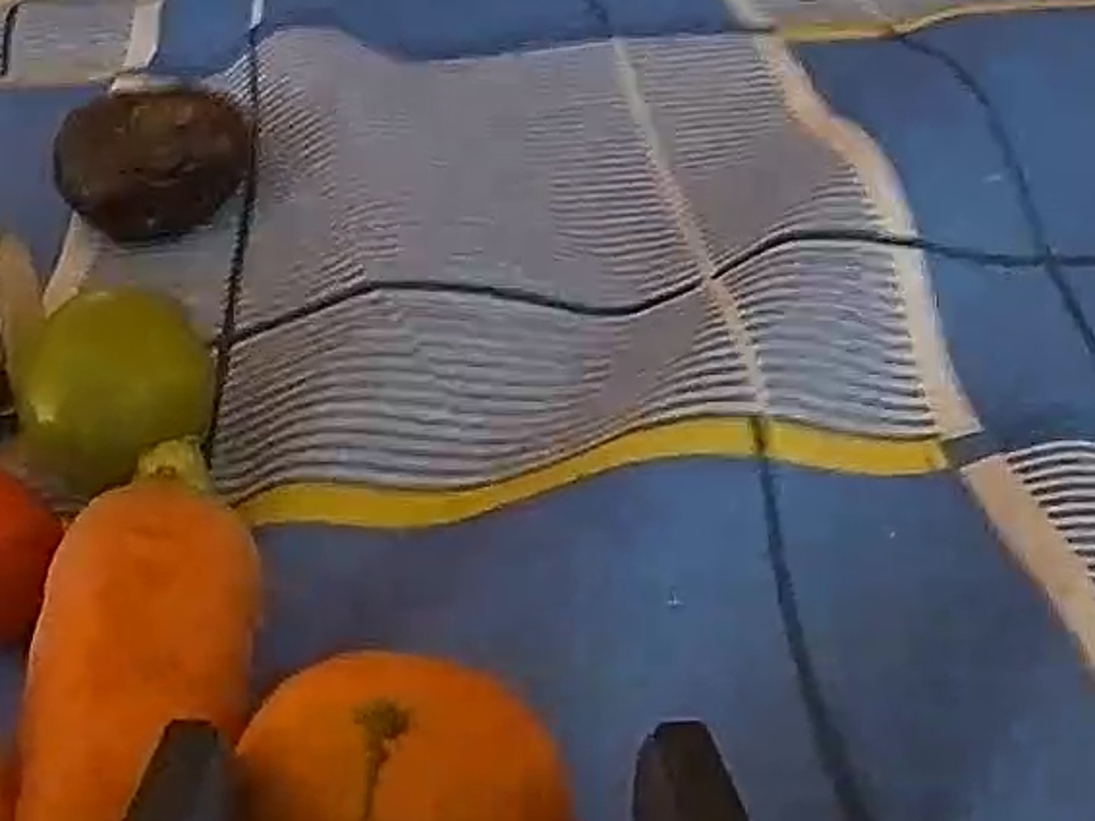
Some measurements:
Query: Sorting by position in the frame with the highest in the image listed first, which of the carrot at (143, 634) or the green fruit at (122, 371) comes first?
Result: the green fruit
Query: Would turning the camera left reduce the error in centring the green fruit at (122, 371)?
Result: yes
Query: Which half of the photo, left or right, would you crop off to keep the green fruit at (122, 371)?
Result: right
